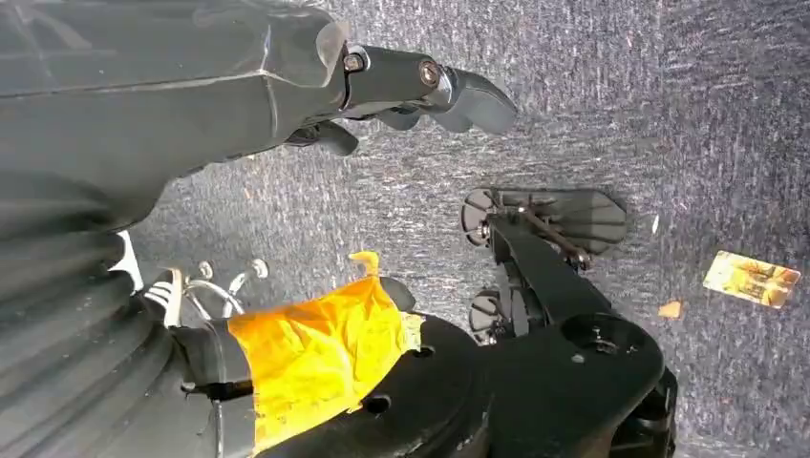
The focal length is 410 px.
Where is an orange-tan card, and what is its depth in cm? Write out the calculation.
Location: (760, 281)
Endpoints: (746, 299), (756, 260)
Size in pixels = sqrt((756 - 746)^2 + (299 - 260)^2) = 40 px
Actual size ≈ 5.7 cm
Depth = focal length * actual size / size in pixels = 410 * 5.7 / 40 = 58.4 cm
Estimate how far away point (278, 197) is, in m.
0.93
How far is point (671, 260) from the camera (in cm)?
60.1
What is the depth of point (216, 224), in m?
1.06
